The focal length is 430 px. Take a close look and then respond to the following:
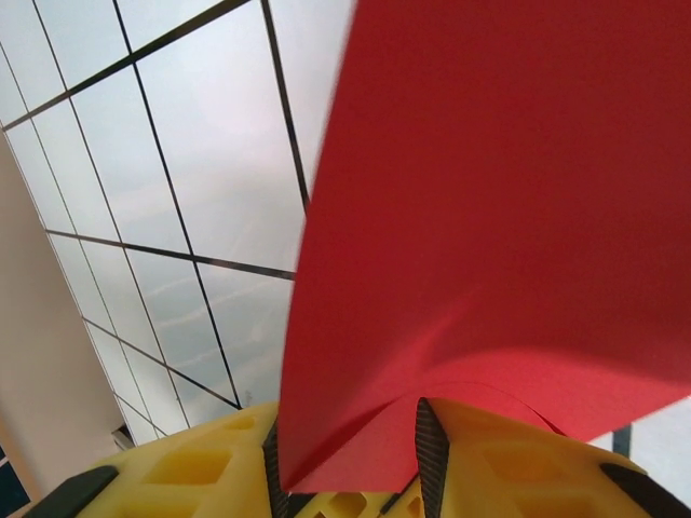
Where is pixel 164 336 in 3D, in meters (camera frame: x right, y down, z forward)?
(-0.131, 0.053, 0.308)

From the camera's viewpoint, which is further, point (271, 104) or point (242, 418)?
point (271, 104)

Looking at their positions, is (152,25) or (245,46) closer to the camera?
(245,46)

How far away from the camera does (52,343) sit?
0.538 m

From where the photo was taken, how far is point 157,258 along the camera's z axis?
0.264 m

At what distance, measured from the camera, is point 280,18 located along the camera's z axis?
0.429 feet

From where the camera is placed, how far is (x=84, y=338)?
562mm

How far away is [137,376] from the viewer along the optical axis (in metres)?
0.400

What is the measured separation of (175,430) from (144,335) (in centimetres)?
10.3

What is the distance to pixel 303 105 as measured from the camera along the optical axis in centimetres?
13.7

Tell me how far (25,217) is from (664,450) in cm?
60.8

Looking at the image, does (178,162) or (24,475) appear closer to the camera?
(178,162)

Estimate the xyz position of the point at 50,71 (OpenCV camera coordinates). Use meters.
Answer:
(-0.189, -0.123, 0.270)

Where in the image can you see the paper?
(498, 194)

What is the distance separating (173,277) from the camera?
0.259 m

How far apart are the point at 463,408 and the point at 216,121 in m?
0.144

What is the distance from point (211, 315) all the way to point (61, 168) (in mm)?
197

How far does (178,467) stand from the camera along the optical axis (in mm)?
70
